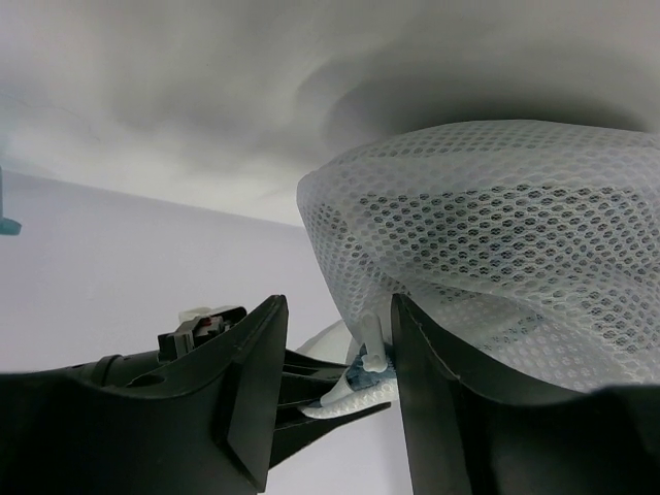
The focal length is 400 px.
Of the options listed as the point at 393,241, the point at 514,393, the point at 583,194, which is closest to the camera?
the point at 514,393

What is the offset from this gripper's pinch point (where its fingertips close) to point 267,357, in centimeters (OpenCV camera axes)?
(-1.9, 1.1, -3.9)

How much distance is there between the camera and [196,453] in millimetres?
62

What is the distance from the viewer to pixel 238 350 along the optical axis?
8.9 cm

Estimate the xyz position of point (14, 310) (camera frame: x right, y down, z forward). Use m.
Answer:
(-0.467, 0.091, 0.581)

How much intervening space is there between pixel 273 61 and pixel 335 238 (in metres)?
0.068

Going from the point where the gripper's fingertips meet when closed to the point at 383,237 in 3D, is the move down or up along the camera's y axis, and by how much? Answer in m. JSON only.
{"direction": "up", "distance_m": 0.023}

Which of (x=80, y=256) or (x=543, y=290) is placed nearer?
(x=543, y=290)

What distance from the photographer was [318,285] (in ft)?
2.625

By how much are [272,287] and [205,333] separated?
538 mm

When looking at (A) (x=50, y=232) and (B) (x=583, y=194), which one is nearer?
(B) (x=583, y=194)

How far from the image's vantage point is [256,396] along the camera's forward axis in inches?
3.84

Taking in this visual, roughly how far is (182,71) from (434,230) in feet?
0.394

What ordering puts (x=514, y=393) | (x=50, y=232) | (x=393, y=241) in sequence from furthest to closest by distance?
1. (x=50, y=232)
2. (x=393, y=241)
3. (x=514, y=393)

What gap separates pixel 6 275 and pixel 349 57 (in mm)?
660

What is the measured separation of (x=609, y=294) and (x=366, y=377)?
8.9cm

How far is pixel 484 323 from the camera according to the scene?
13.9cm

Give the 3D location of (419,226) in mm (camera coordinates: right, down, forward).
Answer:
(28, -7, 133)

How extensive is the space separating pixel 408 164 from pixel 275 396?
85 mm

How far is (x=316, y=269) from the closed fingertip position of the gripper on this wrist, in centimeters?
65.0

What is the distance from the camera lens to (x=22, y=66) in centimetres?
18.0

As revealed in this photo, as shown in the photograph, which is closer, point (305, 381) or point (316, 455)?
point (305, 381)

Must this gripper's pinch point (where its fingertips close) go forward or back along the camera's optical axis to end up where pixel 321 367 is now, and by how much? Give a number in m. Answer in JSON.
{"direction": "forward", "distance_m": 0.066}

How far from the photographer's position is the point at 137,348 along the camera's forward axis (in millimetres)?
655

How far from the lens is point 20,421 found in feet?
0.105

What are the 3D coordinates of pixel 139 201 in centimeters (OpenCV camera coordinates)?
(-31.8, -7.6, 65.0)

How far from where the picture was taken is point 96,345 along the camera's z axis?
2.060 ft
